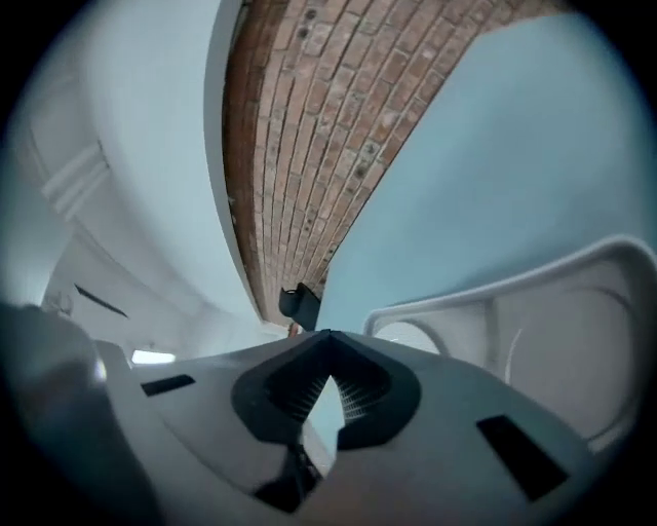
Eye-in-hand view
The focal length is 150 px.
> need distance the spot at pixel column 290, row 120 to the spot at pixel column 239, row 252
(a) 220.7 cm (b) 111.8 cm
(b)
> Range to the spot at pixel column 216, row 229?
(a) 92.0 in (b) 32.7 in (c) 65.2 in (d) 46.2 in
(b)
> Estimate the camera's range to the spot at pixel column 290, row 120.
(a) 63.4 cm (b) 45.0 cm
(b)
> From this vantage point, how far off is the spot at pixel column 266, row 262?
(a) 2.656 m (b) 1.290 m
(b)
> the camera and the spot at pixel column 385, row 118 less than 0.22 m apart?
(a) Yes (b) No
(b)
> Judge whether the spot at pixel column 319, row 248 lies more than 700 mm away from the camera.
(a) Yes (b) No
(a)
